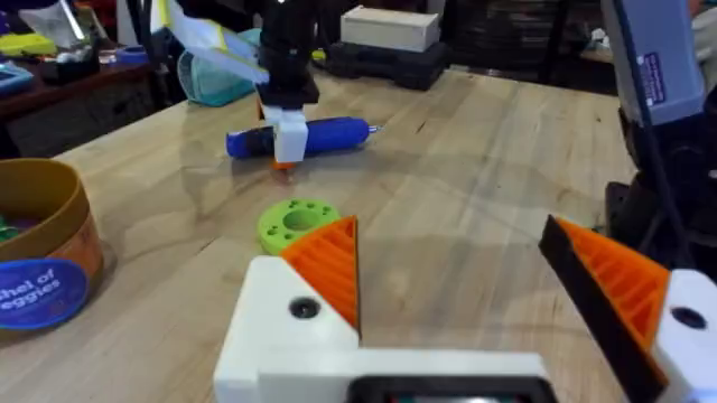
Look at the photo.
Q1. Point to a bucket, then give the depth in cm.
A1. (40, 252), 29.9 centimeters

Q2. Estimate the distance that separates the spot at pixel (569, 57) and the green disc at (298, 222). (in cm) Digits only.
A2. 156.3

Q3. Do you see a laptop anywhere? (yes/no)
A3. no

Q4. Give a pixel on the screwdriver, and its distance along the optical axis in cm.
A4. (325, 136), 56.9 centimeters

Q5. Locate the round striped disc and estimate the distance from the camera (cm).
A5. no round striped disc in this image

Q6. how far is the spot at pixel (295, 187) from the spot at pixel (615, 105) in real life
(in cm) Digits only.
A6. 65.2

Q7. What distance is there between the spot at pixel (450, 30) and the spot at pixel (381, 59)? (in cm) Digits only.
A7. 101.4

